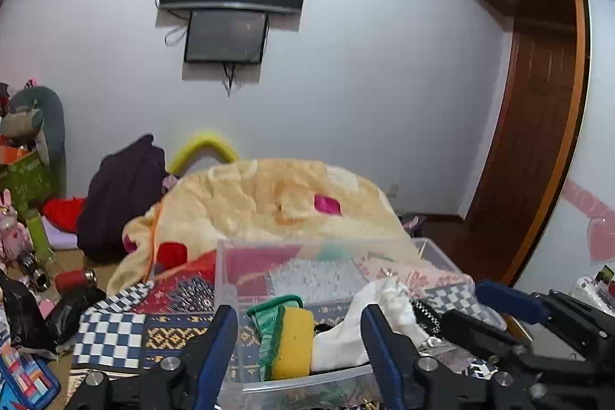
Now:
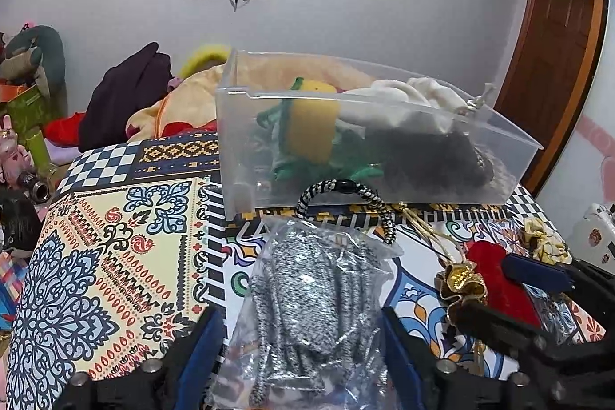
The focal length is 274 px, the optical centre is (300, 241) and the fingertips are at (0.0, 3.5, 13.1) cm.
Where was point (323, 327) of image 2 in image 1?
out of view
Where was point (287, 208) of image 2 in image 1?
out of view
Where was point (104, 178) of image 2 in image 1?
[117, 359]
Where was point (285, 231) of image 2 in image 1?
out of view
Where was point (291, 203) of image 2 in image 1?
out of view
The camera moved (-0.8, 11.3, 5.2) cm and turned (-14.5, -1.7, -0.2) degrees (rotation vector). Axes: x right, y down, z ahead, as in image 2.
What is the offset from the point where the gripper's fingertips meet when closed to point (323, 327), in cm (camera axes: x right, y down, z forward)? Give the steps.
Match in image 1: out of view, so can't triangulate
Depth by eye: about 10.1 cm
Right of the camera = (x - centre x) * depth / focal length = (323 - 300) * 10.1 / 274 = 0.8 cm
Down from the camera = (y - centre y) * depth / focal length = (327 - 241) * 10.1 / 274 = 3.2 cm
Offset = (right, down, depth) - fingertips = (0.8, 3.2, 10.1) - (0.0, 3.5, 13.1) = (0.8, -0.3, -3.0) cm
Between the fingers? maybe
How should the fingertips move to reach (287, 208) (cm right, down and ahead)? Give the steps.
Match in image 1: out of view, so can't triangulate
Depth by eye: about 16.6 cm
Right of the camera = (x - centre x) * depth / focal length = (287 - 300) * 16.6 / 274 = -0.8 cm
Down from the camera = (y - centre y) * depth / focal length = (208 - 241) * 16.6 / 274 = -2.0 cm
Offset = (right, down, depth) - fingertips = (-0.8, -2.0, 16.6) - (0.0, 3.5, 13.1) = (-0.8, -5.5, 3.5) cm
Between the fingers? no
